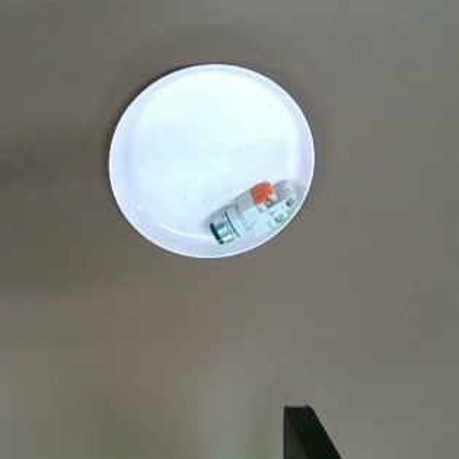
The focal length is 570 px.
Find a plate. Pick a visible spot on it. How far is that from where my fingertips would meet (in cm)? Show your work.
Where the fingertips would meet: pixel (117, 418), depth ≈ 16.4 cm
Plate: pixel (214, 130), depth ≈ 50.8 cm
Forward = object depth − fingertip depth = 50.8 − 16.4 = 34.4 cm
Right of the fingertips ≈ 6.5 cm
Down from the fingertips ≈ -13.5 cm
Distance = √(forward² + right² + down²) = √(34.4² + 6.5² + (-13.5)²) = 37.5 cm
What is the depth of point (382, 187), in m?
0.54
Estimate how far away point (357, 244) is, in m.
0.56
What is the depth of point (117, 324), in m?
0.60
